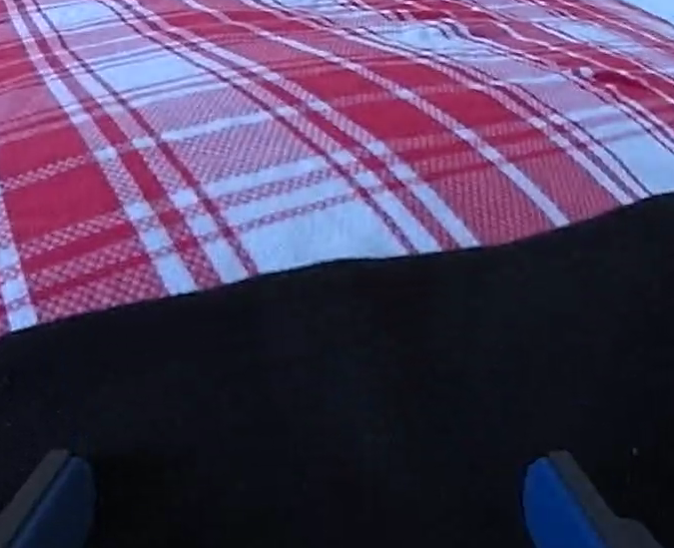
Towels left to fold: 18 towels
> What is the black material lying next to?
The red and white checked fabric
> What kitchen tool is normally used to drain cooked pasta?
A colander
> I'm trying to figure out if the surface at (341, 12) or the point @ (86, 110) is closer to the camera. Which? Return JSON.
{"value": "point @ (86, 110)"}
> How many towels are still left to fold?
There are 18 towels left to fold.
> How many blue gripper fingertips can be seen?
There are two blue gripper fingertips.
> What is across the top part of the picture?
A plaid cloth
